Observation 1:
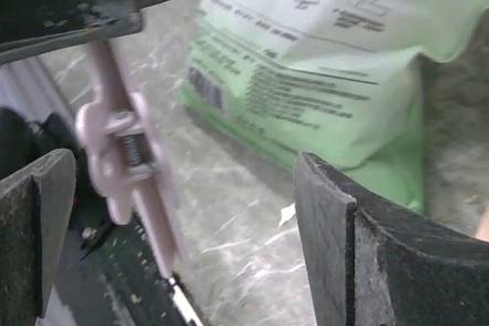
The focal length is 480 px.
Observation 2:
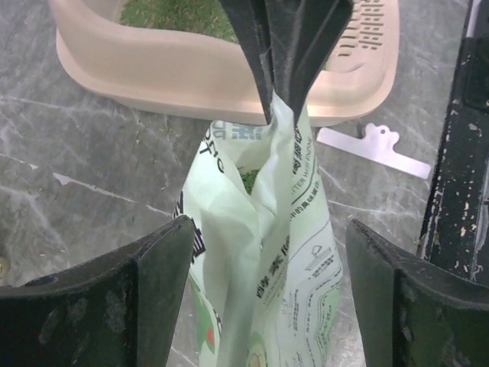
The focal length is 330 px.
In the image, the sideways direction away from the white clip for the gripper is left.
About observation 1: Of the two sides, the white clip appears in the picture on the left.
